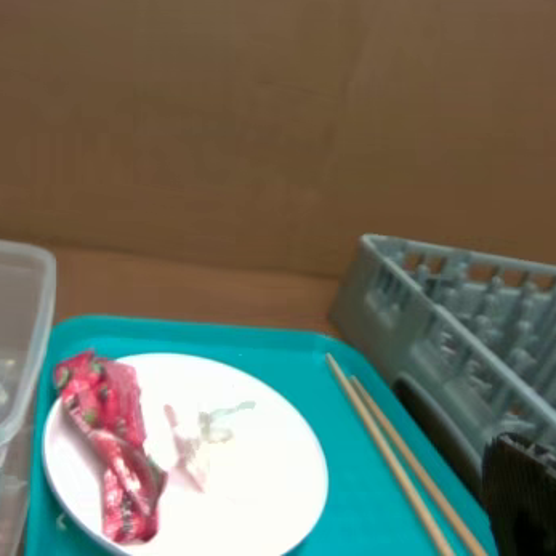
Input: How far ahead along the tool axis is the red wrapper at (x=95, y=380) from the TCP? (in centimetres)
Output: 20.7
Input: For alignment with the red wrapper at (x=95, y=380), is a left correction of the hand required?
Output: Yep
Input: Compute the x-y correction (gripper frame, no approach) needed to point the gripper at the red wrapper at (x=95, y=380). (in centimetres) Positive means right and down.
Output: -9.4, 14.6
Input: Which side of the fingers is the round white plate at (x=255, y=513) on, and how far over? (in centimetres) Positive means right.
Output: 1.2
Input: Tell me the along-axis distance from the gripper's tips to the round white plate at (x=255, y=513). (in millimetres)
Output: 153
